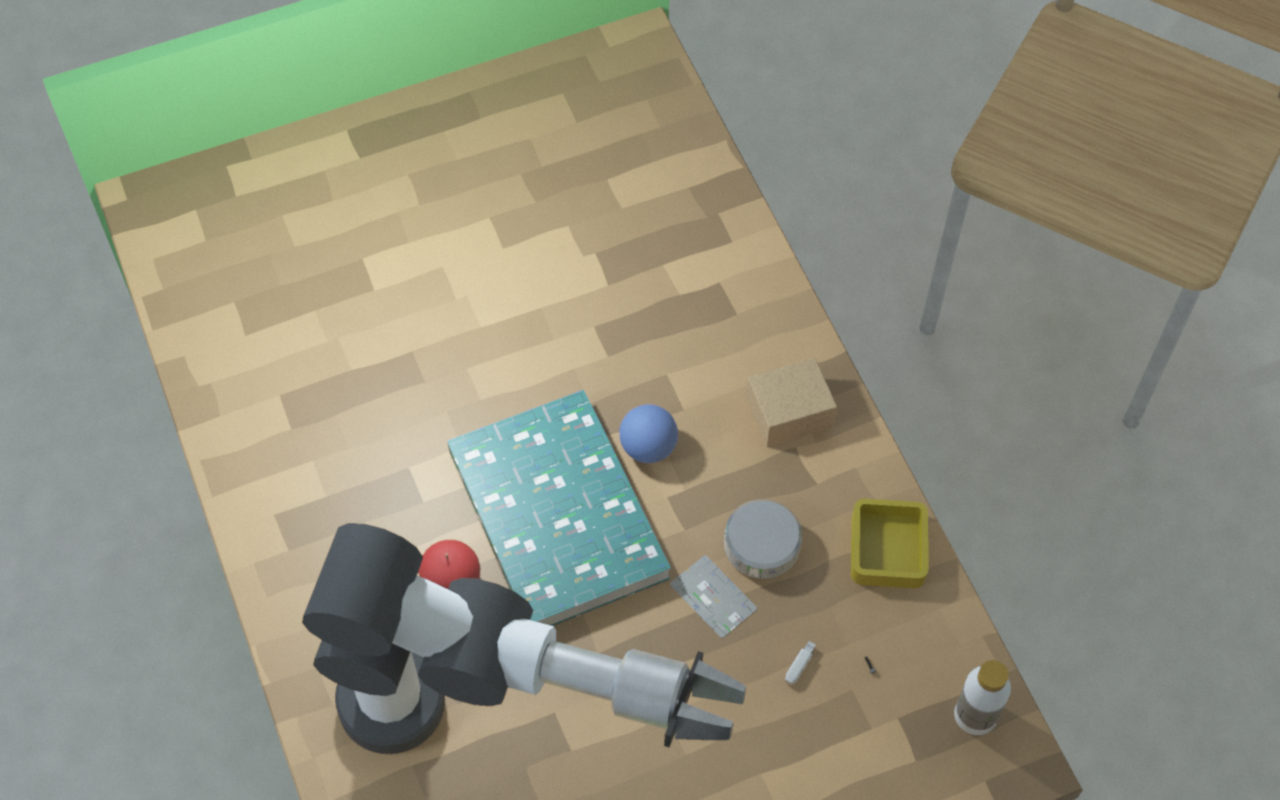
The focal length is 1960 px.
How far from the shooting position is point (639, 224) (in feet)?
7.88

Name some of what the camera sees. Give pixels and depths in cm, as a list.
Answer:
- card (713, 596): 215.8 cm
- book (558, 509): 217.8 cm

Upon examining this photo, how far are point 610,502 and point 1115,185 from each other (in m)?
1.21

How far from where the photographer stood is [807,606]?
7.065 feet

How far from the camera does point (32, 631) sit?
3130mm

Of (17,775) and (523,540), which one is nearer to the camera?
(523,540)

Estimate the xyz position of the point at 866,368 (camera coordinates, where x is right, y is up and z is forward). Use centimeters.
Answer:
(39.0, 5.4, 337.9)

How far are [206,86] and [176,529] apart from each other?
42.13 inches

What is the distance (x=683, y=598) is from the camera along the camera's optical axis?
2156 mm

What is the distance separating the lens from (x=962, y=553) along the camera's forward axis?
126.25 inches

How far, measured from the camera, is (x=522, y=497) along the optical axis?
7.168ft

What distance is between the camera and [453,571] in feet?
6.91

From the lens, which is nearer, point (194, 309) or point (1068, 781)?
point (1068, 781)

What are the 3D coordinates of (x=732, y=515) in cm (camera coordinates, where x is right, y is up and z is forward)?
(10.2, -12.8, 217.0)

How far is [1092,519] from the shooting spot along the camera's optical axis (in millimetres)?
3239

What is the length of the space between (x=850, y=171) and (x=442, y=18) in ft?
4.33

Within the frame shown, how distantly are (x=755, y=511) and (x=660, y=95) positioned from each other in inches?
24.28

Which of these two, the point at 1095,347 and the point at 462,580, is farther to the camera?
the point at 1095,347
